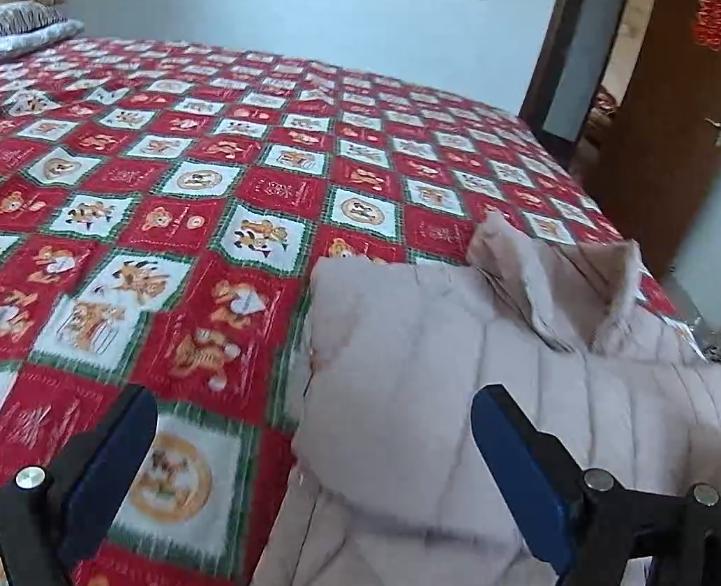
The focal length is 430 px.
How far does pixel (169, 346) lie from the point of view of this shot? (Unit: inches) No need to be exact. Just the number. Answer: 11
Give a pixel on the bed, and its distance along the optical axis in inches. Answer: (139, 180), 18 inches
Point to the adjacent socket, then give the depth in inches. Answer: Not in the image
